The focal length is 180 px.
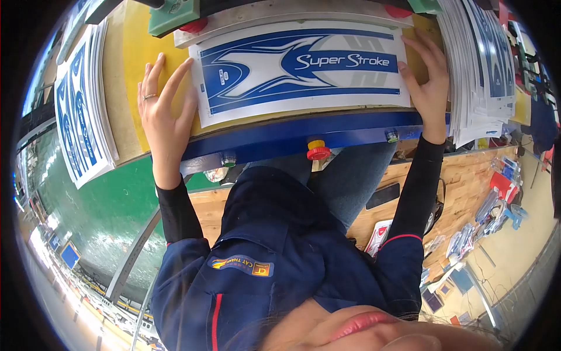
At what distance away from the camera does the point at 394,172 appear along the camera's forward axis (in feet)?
1.957

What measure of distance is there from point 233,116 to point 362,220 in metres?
0.675

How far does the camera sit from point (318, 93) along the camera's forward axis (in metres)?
0.210

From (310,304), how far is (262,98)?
25.7 cm

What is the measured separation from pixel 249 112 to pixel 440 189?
0.926 metres

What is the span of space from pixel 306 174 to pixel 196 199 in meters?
0.393

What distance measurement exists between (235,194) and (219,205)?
20.0 cm

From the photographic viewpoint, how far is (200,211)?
60.9 centimetres

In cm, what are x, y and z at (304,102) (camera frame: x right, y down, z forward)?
(1.6, -9.6, 21.4)

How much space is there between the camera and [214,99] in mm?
202

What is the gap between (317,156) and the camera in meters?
0.299

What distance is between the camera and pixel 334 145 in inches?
12.71

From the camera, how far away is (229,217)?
1.330 feet

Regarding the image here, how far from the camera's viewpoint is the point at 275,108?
0.701 ft

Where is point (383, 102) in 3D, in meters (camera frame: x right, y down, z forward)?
(0.134, -0.110, 0.221)

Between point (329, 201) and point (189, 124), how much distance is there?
1.311ft

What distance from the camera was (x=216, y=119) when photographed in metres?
0.213

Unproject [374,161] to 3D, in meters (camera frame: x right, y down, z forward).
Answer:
(0.228, -0.045, 0.458)
